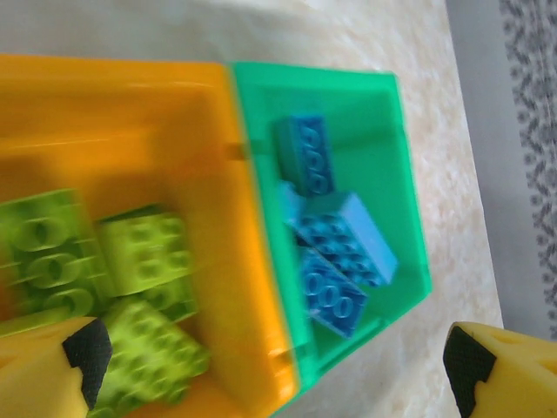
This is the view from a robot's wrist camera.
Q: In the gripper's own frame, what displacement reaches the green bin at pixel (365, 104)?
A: The fingertips will meet the green bin at pixel (365, 104) after a gripper-frame move of 5.7 centimeters to the right, 3.8 centimeters up and 15.6 centimeters forward.
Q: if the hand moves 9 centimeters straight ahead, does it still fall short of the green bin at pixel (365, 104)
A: yes
